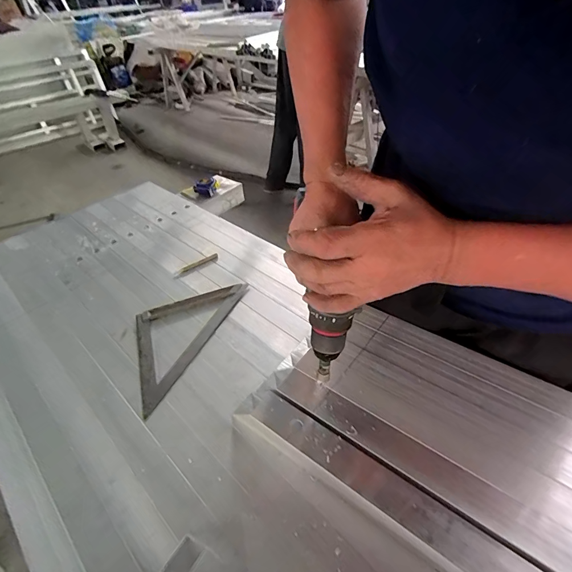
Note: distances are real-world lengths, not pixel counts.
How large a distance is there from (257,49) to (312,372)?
2.641m

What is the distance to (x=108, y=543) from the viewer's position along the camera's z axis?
1.246 ft

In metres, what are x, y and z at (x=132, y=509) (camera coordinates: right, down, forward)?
(-0.174, 0.253, 0.404)

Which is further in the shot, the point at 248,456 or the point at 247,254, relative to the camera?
the point at 247,254

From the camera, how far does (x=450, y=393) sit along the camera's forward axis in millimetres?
434

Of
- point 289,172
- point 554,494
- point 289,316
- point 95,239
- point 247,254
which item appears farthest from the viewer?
point 289,172

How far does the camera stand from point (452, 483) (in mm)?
362

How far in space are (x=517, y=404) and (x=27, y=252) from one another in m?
0.969

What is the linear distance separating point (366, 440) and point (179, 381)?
0.280 meters

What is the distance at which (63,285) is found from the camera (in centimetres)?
72.0

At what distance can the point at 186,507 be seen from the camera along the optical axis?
40.0 centimetres

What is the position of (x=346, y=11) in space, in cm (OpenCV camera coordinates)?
(6.1, -27.5, 35.7)

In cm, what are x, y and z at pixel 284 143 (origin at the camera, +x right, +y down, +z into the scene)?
(-1.2, -86.7, 216.5)

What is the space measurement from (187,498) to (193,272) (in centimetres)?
42.1

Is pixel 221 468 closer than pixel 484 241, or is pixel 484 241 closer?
pixel 484 241

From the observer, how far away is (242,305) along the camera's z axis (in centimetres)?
63.9

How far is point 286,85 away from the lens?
1911 mm

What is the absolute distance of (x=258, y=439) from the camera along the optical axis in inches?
17.71

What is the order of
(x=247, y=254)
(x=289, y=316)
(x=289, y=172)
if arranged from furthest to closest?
(x=289, y=172)
(x=247, y=254)
(x=289, y=316)

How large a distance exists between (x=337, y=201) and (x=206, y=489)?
359 millimetres

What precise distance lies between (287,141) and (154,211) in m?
1.460

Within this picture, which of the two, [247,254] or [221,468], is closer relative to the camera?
[221,468]

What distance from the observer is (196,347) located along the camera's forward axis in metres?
0.570
